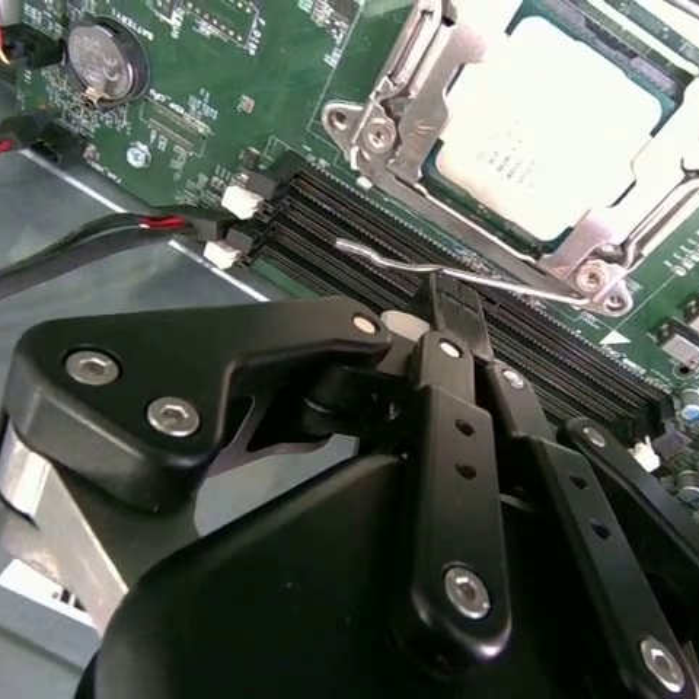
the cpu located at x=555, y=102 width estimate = 5 cm
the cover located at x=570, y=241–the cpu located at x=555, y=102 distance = 4 cm
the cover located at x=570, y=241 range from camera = 15 cm
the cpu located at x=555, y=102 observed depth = 13 cm
